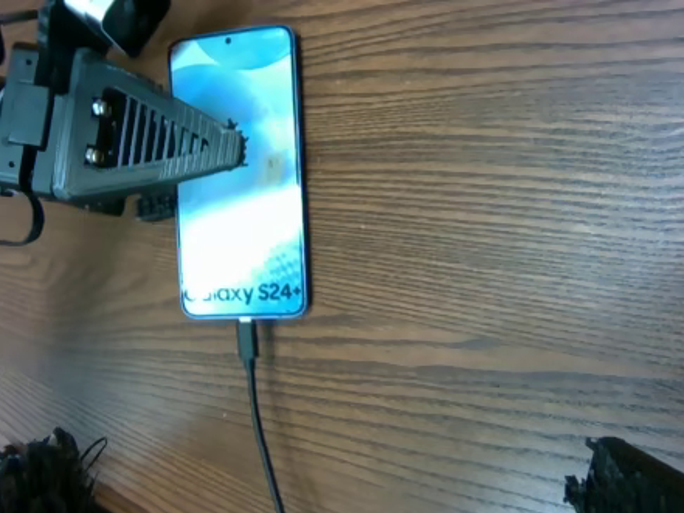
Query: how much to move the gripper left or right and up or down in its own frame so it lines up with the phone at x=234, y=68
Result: 0.063 meters to the left; 0.061 meters up
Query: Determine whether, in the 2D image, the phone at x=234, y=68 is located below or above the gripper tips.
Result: above
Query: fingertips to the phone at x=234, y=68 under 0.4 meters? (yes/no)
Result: yes
